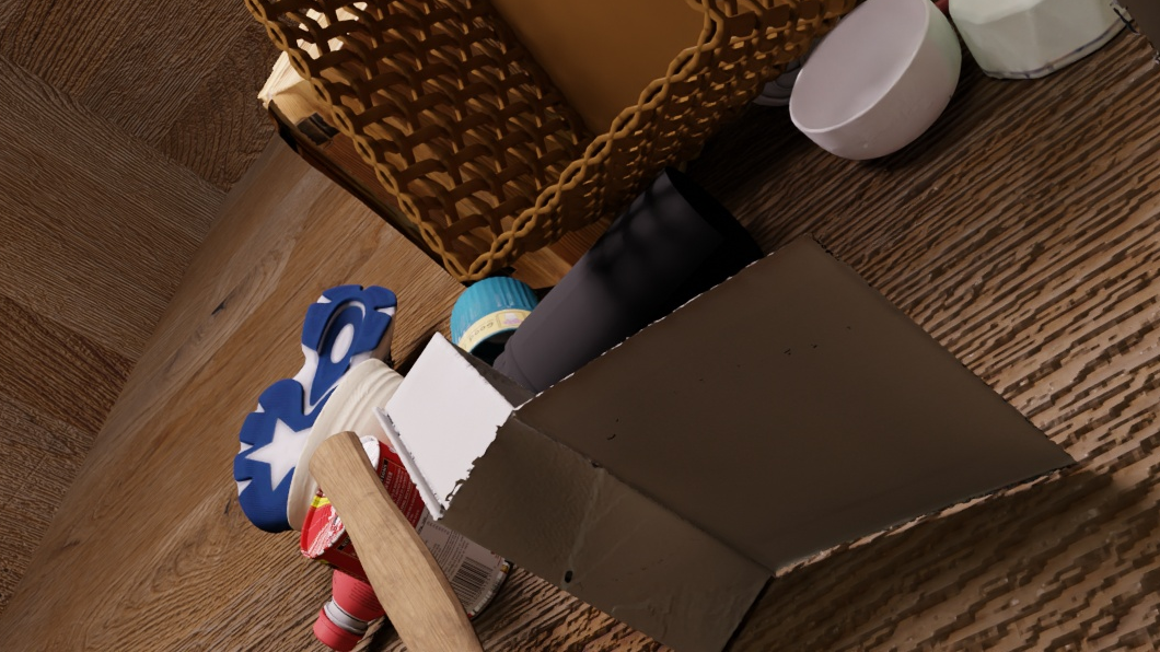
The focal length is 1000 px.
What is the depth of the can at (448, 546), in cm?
67.9
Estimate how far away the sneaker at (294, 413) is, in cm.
96.2
